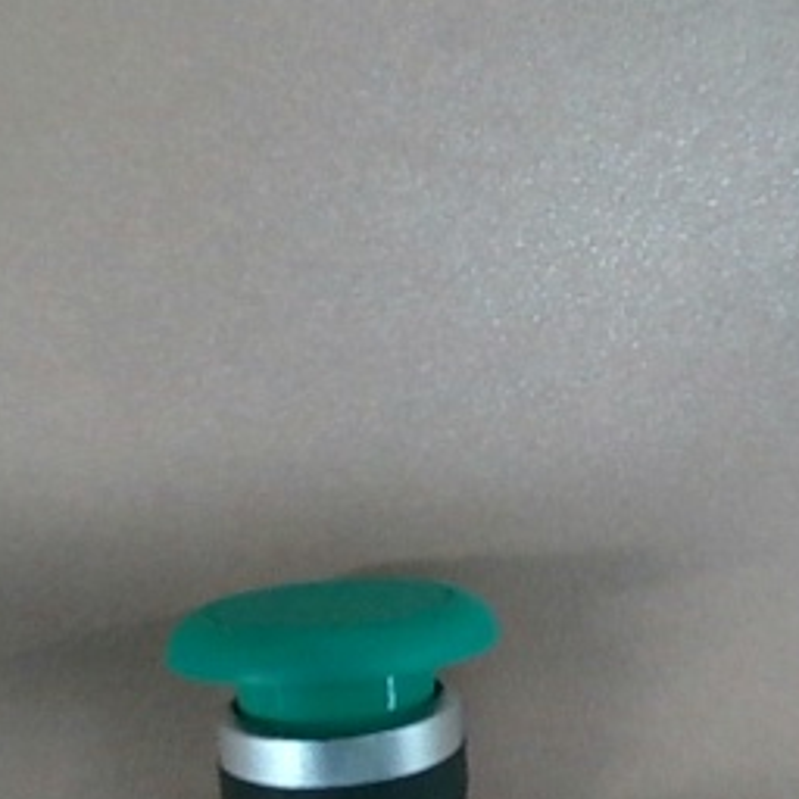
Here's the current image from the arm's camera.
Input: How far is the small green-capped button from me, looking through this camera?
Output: 5.3 inches
